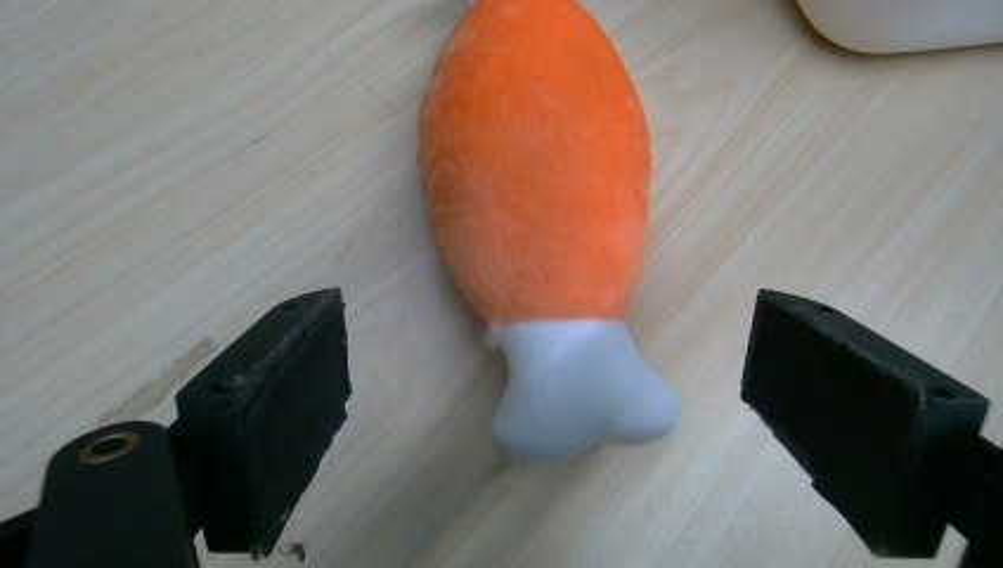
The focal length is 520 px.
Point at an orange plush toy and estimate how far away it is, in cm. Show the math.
Location: (533, 166)
Endpoints: (436, 238), (646, 216)
Apparent span = sqrt((646 - 436)**2 + (238 - 216)**2) = 211 px
True span ~ 6.1 cm
Depth = focal length * true span / apparent span = 520 * 6.1 / 211 = 15.0 cm
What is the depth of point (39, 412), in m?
0.156
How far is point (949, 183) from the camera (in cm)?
21.0
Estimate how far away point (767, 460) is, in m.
0.166
